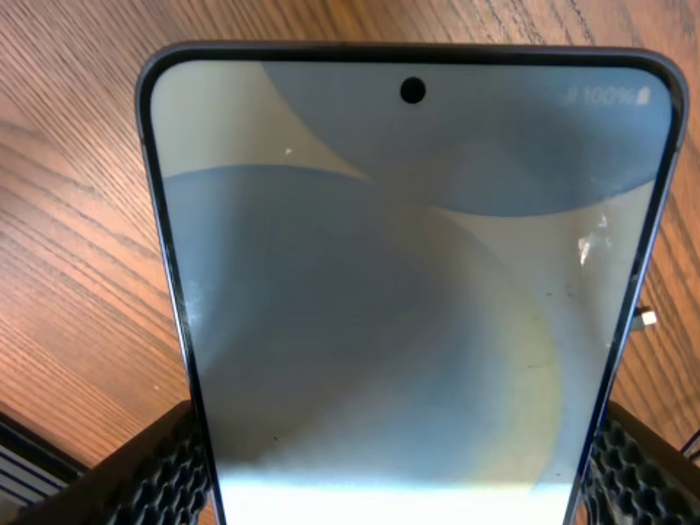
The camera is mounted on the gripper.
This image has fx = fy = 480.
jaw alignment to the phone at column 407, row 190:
Right 0.5 cm; up 5.1 cm.
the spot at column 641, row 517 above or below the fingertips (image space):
Below.
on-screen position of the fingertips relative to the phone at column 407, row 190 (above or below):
Below.
